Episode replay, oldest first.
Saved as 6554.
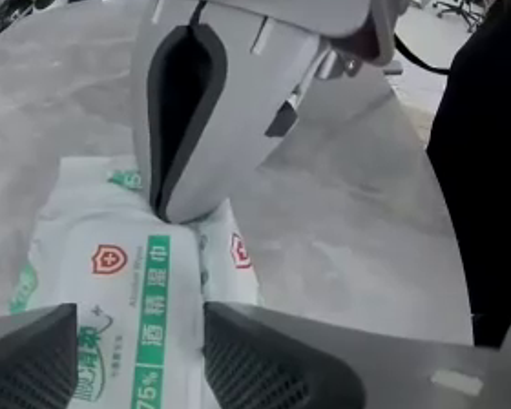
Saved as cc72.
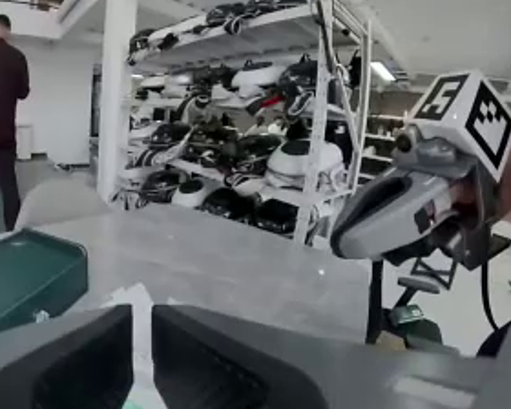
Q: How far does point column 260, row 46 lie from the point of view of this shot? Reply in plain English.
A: 185.1 cm from the camera.
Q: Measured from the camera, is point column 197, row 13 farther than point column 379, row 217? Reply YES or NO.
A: YES.
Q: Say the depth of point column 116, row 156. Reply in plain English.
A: The camera is 248.2 cm from point column 116, row 156.
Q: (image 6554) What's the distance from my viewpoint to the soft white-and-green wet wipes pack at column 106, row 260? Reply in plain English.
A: Maybe 11.5 cm.
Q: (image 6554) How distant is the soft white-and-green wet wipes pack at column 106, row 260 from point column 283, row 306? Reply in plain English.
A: It's about 10.2 cm.
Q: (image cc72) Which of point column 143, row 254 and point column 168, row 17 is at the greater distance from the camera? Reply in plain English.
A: Probably point column 168, row 17.
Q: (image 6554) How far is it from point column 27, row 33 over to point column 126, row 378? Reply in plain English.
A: I'd say 60.2 cm.
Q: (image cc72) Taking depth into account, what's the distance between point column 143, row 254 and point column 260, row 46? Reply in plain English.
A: It's about 180.0 cm.
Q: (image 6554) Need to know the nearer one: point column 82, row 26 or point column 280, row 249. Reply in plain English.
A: Point column 280, row 249 is closer to the camera.
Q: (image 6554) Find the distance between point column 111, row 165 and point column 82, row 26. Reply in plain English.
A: Roughly 38.7 cm in a straight line.
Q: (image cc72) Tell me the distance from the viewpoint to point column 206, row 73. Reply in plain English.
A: Maybe 159.3 cm.
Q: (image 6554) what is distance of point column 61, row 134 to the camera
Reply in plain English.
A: Approximately 20.7 cm.
